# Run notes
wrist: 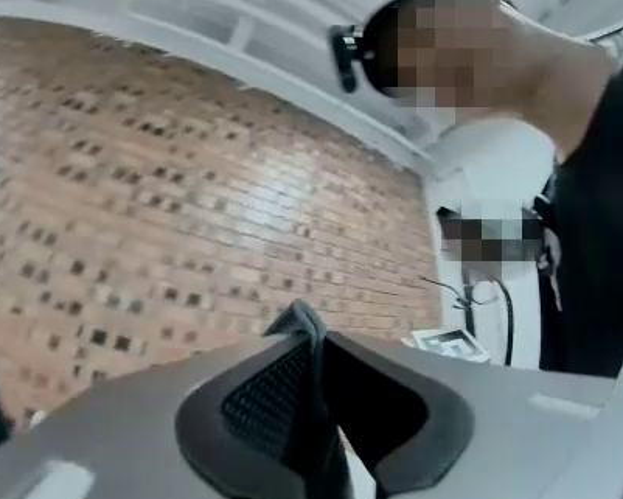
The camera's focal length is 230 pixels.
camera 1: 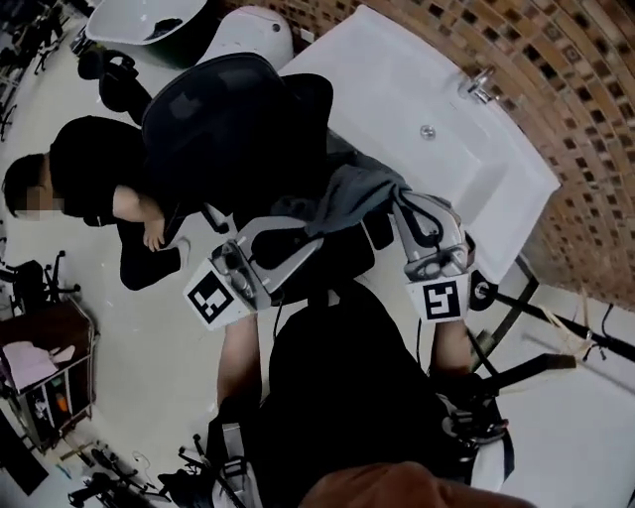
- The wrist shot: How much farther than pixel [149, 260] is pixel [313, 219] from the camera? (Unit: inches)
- About 15.2 inches
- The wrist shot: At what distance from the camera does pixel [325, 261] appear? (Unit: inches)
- About 41.1 inches
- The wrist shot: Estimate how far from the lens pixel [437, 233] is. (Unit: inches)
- About 61.3 inches
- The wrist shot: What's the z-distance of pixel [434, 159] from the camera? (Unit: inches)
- About 65.1 inches
